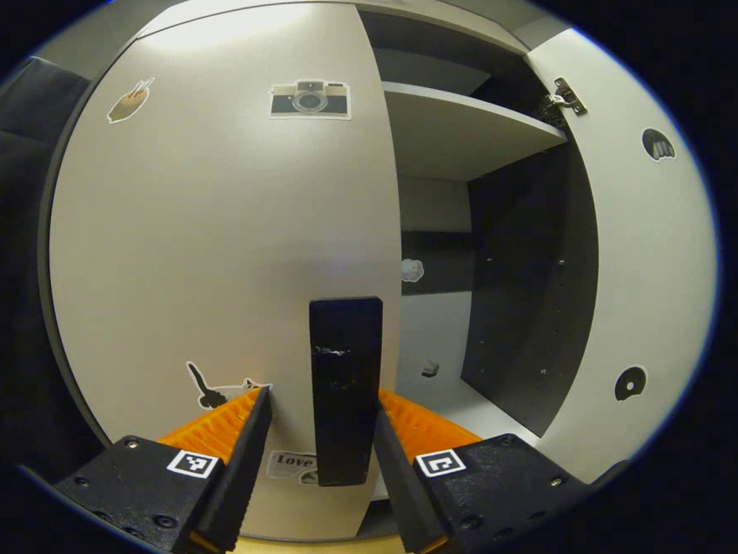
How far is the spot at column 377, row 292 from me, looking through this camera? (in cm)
14.1
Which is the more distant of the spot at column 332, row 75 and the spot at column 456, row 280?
spot at column 456, row 280
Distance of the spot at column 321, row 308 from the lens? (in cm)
10.6
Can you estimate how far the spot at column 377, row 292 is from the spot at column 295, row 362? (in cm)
6.3
